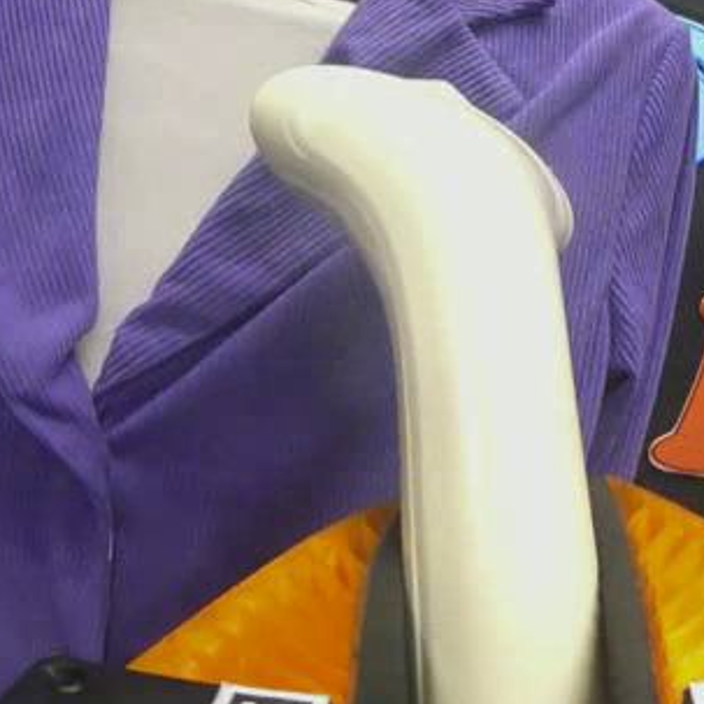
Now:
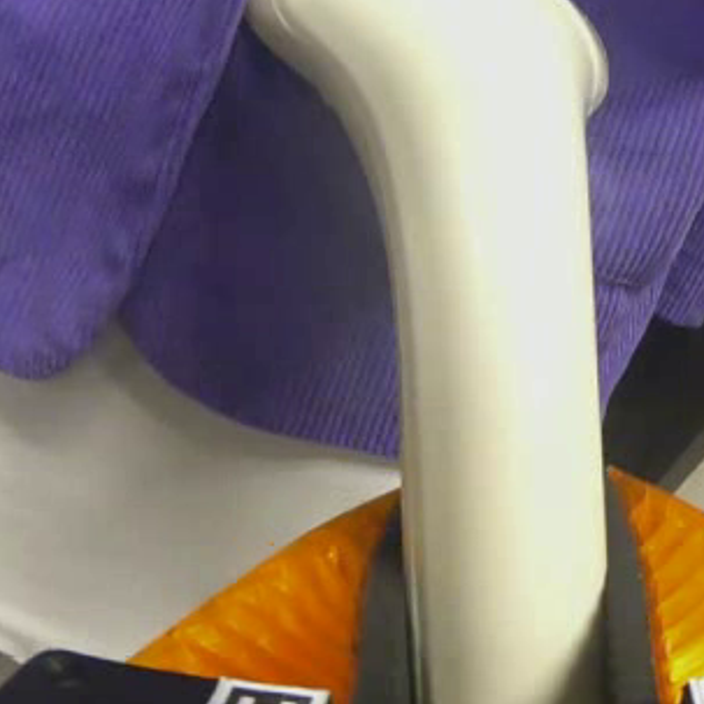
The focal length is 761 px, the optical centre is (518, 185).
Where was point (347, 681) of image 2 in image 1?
on the gripper
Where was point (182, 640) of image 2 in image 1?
on the gripper
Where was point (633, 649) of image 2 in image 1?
on the gripper
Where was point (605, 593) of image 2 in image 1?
on the gripper
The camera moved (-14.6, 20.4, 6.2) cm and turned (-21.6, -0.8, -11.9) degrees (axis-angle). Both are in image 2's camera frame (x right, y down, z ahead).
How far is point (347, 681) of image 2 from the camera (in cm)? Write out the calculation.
In image 1: it moves with the camera, so can't triangulate
Depth by eye ≈ 7.4 cm
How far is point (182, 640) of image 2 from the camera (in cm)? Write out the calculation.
In image 1: it moves with the camera, so can't triangulate
Depth by eye ≈ 7.8 cm
